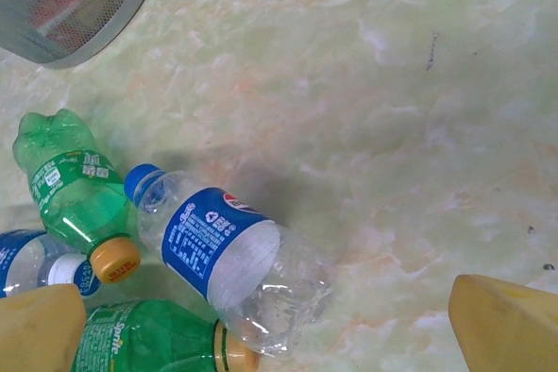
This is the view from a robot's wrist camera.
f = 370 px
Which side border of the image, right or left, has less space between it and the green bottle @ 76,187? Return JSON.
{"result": "left"}

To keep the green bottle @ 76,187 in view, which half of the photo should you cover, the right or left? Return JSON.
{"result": "right"}

